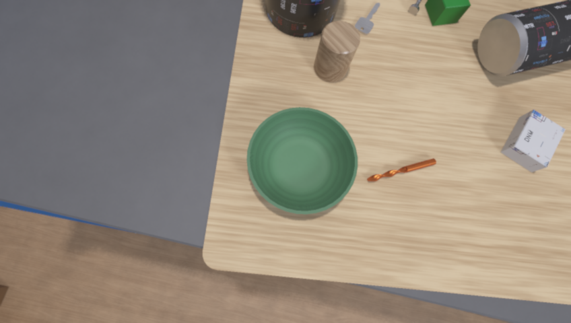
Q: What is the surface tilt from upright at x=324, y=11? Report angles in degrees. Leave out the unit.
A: 3
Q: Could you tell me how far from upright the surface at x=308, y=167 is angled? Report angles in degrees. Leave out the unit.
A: 90
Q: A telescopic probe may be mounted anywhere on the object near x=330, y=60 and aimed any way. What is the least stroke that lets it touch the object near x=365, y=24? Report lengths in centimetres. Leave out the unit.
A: 4
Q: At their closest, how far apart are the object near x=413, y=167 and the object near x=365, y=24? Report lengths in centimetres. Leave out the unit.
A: 17
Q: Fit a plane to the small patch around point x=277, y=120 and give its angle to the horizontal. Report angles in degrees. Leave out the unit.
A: 61
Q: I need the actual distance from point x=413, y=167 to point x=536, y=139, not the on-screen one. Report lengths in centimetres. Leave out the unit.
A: 13
